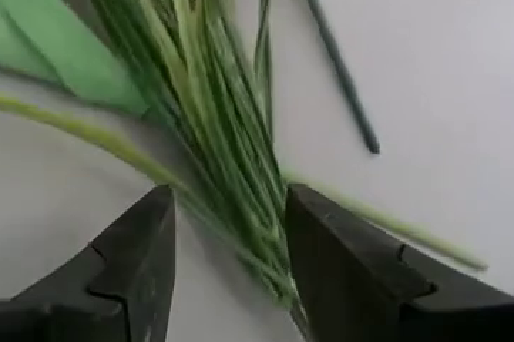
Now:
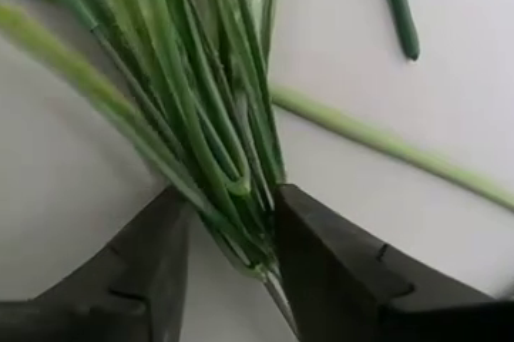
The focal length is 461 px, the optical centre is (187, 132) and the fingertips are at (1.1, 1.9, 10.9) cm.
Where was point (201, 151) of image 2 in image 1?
[242, 206]
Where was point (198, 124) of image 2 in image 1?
[239, 187]
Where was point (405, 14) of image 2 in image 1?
[365, 122]
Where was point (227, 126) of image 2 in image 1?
[258, 188]
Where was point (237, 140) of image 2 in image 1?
[265, 198]
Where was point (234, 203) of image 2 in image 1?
[267, 247]
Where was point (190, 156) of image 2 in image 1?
[234, 210]
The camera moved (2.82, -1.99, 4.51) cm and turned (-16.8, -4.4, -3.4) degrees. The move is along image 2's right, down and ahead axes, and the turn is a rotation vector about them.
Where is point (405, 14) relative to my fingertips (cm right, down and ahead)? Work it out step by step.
Match in image 1: (365, 122)
Lens distortion: small
Without the rotation = (365, 122) rotated by (16.8, 4.4, 3.4) degrees = (422, -8)
Disparity in y = -8 - 14 = -22 px
Pixels from centre = -8 - 132 = -140 px
Depth = (focal length × move down - pixels from centre × move ahead) / disparity = (461 × (-1.99) - (-140) × 4.51) / (-22) = (-917.39 - (-631.4)) / (-22) = -285.99 / (-22) = 13.0 cm
Right of the camera = (x - centre x) × depth / focal length = (405 - 187) × 13.0 / 461 = 6.1 cm
Down from the camera = (y - centre y) × depth / focal length = (14 - 132) × 13.0 / 461 = -3.3 cm
Offset = (right, down, depth) - fingertips = (6.1, -3.3, 13.0) - (1.1, 1.9, 10.9) = (5.0, -5.2, 2.1) cm
Between the fingers? no
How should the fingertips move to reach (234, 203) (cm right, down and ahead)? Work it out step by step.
Match in image 1: (267, 247)
Lens distortion: small
Without the rotation = (267, 247) rotated by (16.8, 4.4, 3.4) degrees = (298, 116)
Disparity in y = 116 - 203 = -87 px
Pixels from centre = 116 - 132 = -16 px
Depth = (focal length × move down - pixels from centre × move ahead) / disparity = (461 × (-1.99) - (-16) × 4.51) / (-87) = (-917.39 - (-72.16)) / (-87) = -845.23 / (-87) = 9.7 cm
Right of the camera = (x - centre x) × depth / focal length = (234 - 187) × 9.7 / 461 = 1.0 cm
Down from the camera = (y - centre y) × depth / focal length = (203 - 132) × 9.7 / 461 = 1.5 cm
Offset = (right, down, depth) - fingertips = (1.0, 1.5, 9.7) - (1.1, 1.9, 10.9) = (-0.1, -0.4, -1.2) cm
Between the fingers? yes
